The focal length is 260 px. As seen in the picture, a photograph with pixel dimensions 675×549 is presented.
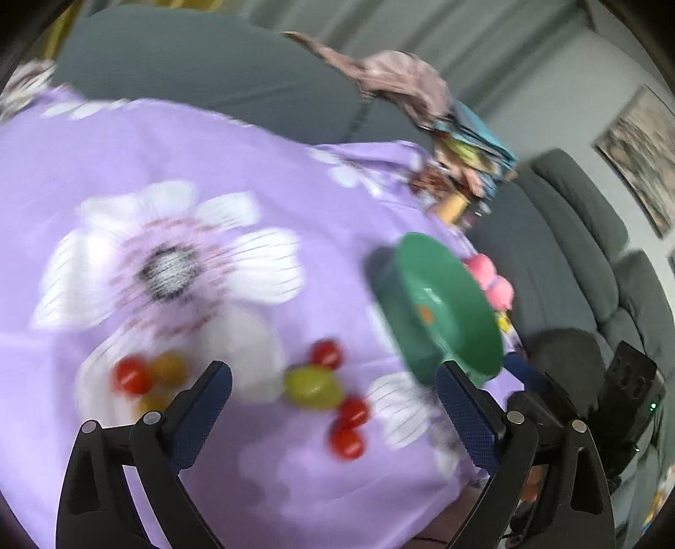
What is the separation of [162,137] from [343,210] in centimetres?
29.7

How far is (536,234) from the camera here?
2.312ft

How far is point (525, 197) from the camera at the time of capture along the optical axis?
0.774 m

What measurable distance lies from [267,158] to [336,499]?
0.435 m

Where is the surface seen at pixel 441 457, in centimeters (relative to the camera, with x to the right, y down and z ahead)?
(9.8, 15.6, 18.9)

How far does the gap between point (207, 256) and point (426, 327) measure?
0.633 ft

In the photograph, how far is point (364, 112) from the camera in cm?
52.5

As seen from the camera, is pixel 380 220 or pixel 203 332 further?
pixel 380 220

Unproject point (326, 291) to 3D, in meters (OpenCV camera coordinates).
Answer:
(-0.009, 0.002, 0.247)

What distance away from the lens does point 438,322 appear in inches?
14.33

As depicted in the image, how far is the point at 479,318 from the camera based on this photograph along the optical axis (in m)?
0.345

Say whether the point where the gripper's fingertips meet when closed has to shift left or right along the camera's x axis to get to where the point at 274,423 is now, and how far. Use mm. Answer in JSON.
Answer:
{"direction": "left", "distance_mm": 44}

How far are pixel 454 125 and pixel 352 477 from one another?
0.791m

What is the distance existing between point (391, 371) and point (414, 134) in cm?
64.5

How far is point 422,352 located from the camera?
8.88 inches

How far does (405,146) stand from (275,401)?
636mm

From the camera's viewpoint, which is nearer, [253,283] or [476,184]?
[253,283]

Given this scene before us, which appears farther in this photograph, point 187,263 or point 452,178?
point 452,178

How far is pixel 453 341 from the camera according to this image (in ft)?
1.165

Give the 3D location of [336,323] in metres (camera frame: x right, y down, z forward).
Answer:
(0.000, 0.032, 0.237)

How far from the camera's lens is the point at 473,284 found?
1.166 feet

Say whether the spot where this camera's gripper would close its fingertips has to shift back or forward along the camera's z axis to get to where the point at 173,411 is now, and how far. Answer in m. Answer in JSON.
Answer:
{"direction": "back", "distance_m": 0.063}

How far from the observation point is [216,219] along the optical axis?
20.9 centimetres

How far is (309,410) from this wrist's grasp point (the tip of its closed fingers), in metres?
0.086

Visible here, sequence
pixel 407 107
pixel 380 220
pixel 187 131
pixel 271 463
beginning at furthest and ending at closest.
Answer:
pixel 407 107 > pixel 380 220 > pixel 187 131 > pixel 271 463

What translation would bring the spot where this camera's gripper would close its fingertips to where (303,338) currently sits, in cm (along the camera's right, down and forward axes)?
(-2.8, 0.8, 9.1)

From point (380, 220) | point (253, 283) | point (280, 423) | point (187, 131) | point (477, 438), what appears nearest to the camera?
point (477, 438)
